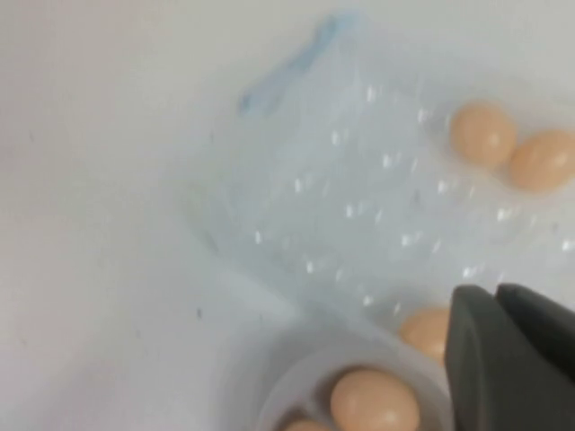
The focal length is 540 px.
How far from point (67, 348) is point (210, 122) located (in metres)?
0.229

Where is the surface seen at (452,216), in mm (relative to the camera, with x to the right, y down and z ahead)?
(132, -4, 417)

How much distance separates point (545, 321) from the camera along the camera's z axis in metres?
0.096

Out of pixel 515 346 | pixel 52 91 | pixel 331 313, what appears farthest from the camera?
pixel 52 91

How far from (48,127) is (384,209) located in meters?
0.334

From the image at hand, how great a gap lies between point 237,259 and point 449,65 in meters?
0.262

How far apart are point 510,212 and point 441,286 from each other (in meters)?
0.082

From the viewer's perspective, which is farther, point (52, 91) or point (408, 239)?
point (52, 91)

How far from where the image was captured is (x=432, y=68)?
0.493 m

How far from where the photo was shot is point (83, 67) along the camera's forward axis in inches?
22.33

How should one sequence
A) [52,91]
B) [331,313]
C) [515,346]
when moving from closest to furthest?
[515,346] < [331,313] < [52,91]

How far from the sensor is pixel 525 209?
0.411 m

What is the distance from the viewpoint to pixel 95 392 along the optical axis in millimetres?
388

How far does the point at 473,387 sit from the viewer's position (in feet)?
0.331

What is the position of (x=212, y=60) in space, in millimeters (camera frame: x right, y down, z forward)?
(-67, -159, 536)

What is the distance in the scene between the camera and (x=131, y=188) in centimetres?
48.0

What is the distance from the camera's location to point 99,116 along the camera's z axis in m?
0.529

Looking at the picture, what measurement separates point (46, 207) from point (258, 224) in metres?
0.193

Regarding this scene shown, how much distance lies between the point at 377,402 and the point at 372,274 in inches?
4.37

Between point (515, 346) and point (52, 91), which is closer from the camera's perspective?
point (515, 346)

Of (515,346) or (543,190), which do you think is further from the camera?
(543,190)

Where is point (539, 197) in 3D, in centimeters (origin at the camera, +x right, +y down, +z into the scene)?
(19.5, -1.8, 41.3)

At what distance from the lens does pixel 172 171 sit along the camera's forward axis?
18.95 inches
